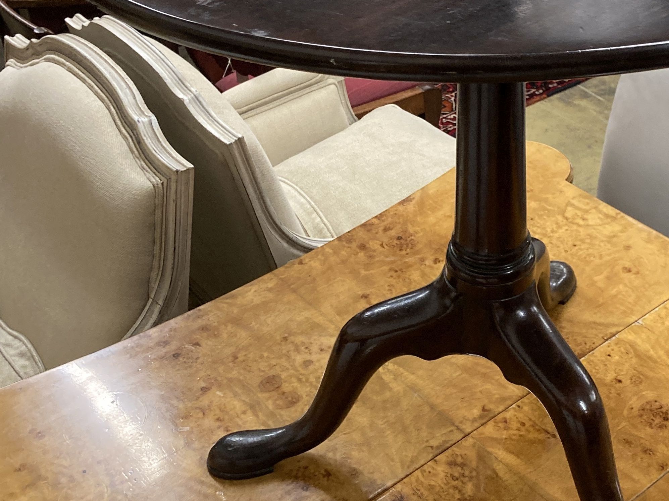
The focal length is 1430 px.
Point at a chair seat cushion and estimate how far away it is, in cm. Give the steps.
Location: (363, 170)
Edge pixels: (291, 204), (443, 133)
Size in the image = √((443 - 291)² + (204 - 133)²) = 168 px
Physical size ≈ 35.7 cm
Distance = focal length · physical size / size in the image = 1430 · 35.7 / 168 = 303.9 cm
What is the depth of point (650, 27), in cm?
153.1
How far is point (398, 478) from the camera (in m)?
2.032
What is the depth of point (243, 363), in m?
2.201
